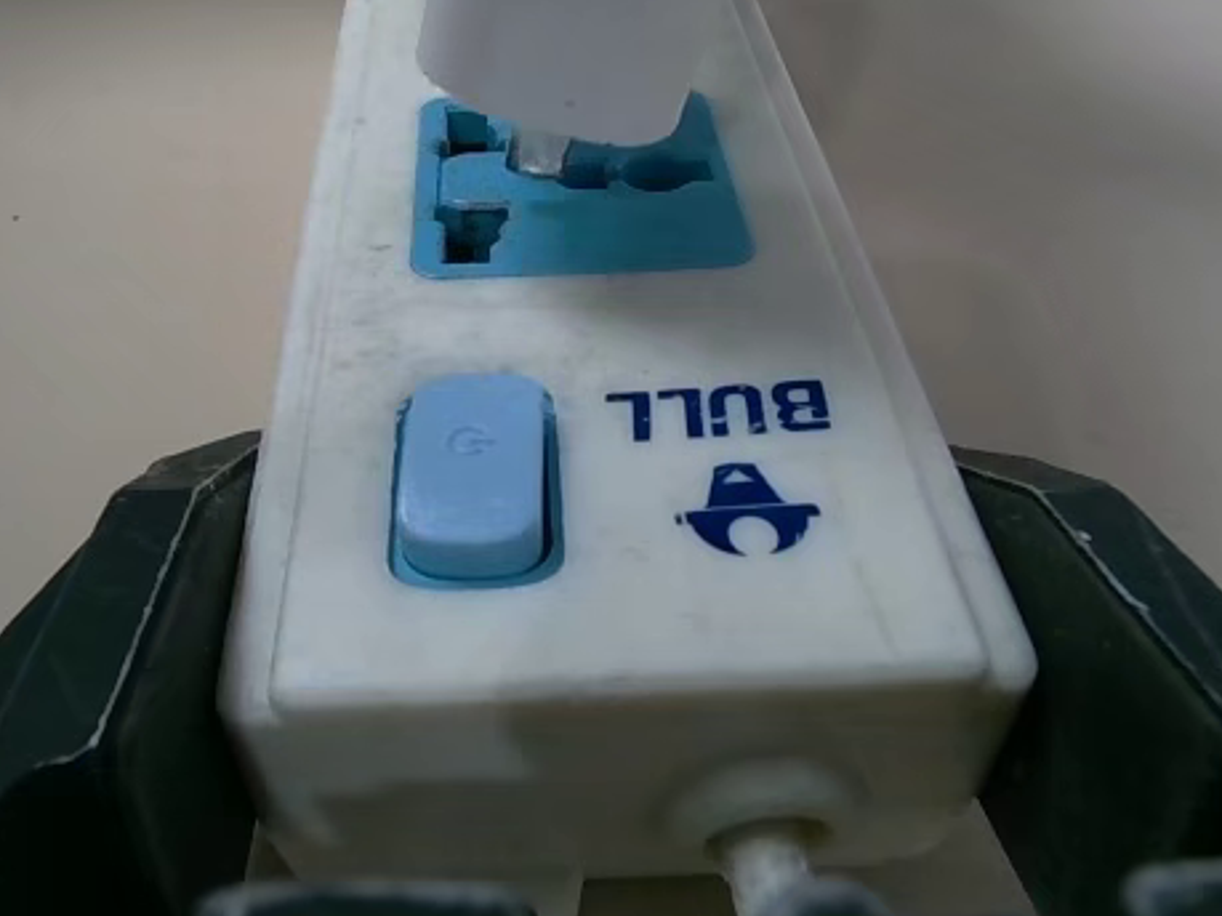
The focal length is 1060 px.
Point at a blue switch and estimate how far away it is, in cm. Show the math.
Location: (477, 456)
Opposite edges: (395, 480), (549, 480)
Size in the image = 549 - 395 = 154 px
True size ≈ 1.1 cm
Depth = focal length · true size / size in the image = 1060 · 1.1 / 154 = 7.6 cm
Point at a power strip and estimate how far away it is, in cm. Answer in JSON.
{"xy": [618, 581], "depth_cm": 7.1}
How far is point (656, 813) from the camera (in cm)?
7.4
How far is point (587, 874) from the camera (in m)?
0.08
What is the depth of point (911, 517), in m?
0.07
